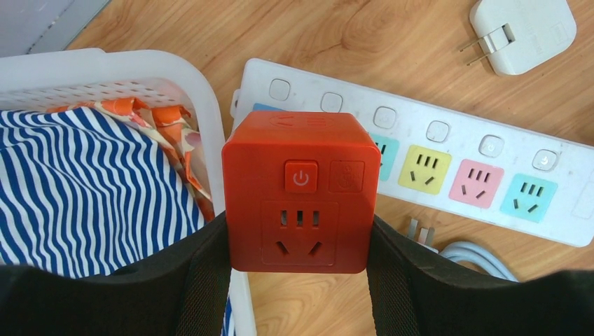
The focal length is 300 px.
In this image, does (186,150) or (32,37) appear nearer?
(186,150)

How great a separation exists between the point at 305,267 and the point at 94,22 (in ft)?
0.956

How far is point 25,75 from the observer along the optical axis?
0.558 feet

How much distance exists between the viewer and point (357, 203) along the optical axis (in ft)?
0.371

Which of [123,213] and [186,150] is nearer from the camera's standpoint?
[186,150]

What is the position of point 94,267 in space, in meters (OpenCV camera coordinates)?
(-0.186, 0.086, 0.268)

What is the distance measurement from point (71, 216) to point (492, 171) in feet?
1.152

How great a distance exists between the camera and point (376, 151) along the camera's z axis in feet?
0.352

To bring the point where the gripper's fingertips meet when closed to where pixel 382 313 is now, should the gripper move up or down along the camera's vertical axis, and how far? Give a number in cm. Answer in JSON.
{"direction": "down", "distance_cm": 3.0}

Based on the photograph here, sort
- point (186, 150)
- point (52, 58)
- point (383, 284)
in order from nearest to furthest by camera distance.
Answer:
1. point (383, 284)
2. point (52, 58)
3. point (186, 150)

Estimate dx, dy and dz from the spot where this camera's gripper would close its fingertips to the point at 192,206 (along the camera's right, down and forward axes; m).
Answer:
(-0.083, 0.008, 0.080)

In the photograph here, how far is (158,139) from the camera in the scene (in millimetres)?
227

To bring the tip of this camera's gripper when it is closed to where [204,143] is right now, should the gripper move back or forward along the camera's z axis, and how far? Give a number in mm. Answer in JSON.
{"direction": "forward", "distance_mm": 22}

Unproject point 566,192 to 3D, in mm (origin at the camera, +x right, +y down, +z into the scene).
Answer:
(204, 16, 231)

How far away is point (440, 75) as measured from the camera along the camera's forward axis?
248mm

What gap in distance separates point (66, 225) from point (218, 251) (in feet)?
0.790

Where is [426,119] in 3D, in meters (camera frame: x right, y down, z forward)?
(0.094, -0.039, 0.229)

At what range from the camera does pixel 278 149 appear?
0.106 meters

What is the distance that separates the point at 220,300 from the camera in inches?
4.08

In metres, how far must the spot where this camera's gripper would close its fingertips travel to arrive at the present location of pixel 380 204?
0.148

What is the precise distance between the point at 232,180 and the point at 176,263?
0.040 meters

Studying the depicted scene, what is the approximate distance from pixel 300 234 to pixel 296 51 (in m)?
0.187

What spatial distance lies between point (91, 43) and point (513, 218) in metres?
0.393

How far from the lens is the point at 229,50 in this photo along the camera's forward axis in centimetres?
26.0

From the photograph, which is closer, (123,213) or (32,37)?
(123,213)

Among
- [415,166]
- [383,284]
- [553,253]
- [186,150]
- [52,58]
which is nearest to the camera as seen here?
[383,284]

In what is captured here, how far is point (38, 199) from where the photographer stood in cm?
25.5
